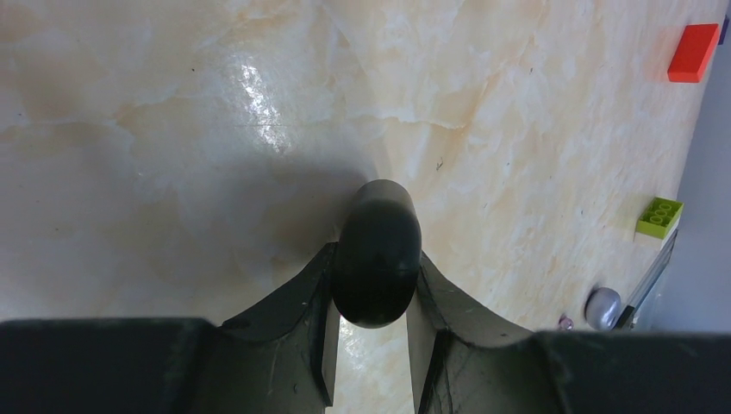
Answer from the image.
### What's the distance to point (x=228, y=364) from the camera position? In inches, please.
1.7 inches

### From the camera's viewpoint, is point (x=250, y=185) closer in than point (x=466, y=324)?
no

### How far is point (x=228, y=364) from point (x=264, y=134)? In inches, please.
3.5 inches

### Estimate how far from the lens point (x=264, y=134) is. In inches, please.
4.7 inches

### Depth of point (x=80, y=308) from the viewer? In inches, please.
4.0 inches

### how about point (x=305, y=80), is it farther than 6.3 inches from the camera
no

